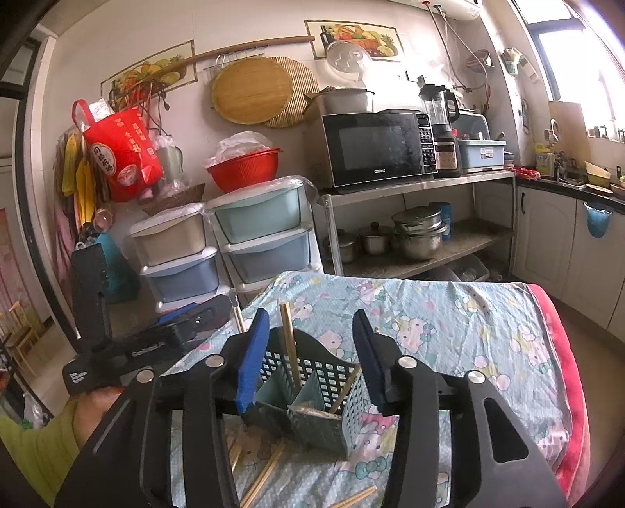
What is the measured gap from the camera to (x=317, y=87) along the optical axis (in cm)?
93.8

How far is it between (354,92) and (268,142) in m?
0.366

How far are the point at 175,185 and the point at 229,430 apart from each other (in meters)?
0.761

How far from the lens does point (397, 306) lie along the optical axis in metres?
0.504

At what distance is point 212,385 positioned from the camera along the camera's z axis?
69 millimetres

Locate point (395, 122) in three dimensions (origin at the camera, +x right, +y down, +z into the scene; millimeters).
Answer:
(315, -498, 747)

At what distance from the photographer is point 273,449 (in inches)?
9.85

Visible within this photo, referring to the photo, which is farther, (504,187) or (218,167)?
(504,187)

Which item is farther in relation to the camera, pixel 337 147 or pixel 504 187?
pixel 504 187

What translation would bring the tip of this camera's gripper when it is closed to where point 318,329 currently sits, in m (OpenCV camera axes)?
(0.017, 0.117, 0.368)

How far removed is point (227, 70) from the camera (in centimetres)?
81.3

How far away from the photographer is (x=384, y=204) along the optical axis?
119.9 centimetres

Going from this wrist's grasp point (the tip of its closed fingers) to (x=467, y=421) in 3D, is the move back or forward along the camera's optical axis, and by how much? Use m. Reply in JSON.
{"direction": "back", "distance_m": 0.080}

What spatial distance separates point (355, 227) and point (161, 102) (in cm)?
117.1

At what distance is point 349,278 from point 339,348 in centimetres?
27.8

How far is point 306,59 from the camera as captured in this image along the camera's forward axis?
89.0cm

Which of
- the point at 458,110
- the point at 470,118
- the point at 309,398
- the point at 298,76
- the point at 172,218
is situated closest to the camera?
the point at 309,398

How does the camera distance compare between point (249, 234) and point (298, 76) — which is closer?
point (249, 234)

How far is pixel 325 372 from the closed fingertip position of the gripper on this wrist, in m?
0.173

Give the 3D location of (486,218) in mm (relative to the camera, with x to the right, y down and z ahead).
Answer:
(1157, -253, 1257)

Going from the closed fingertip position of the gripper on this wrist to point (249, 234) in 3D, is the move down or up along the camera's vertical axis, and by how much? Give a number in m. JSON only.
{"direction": "up", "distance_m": 0.113}

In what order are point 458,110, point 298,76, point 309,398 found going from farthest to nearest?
point 298,76 > point 458,110 > point 309,398

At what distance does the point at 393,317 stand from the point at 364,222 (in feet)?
2.596

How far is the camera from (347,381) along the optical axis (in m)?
0.230

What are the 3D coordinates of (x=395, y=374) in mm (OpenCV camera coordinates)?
(31, 42, 75)

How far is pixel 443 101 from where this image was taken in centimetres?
76.8

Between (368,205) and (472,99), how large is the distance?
3.777ft
